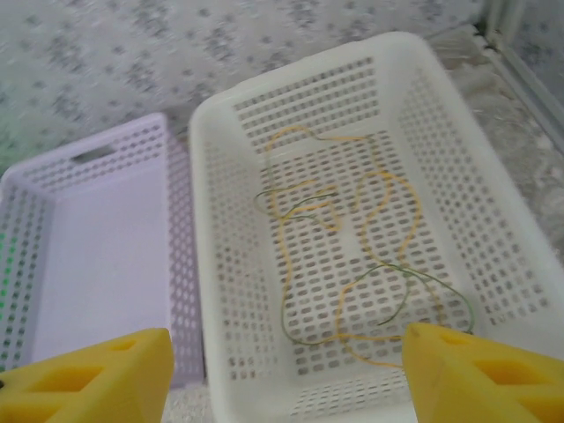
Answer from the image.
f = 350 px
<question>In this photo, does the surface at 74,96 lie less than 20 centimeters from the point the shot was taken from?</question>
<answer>No</answer>
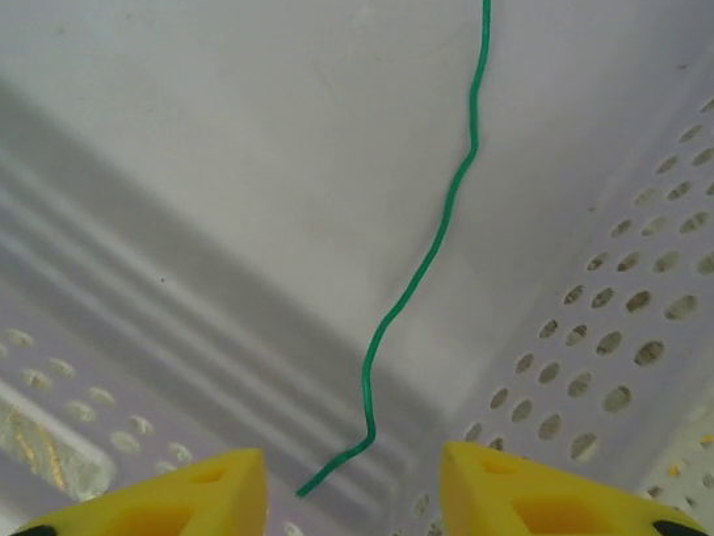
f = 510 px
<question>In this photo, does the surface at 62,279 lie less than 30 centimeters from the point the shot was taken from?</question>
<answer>Yes</answer>
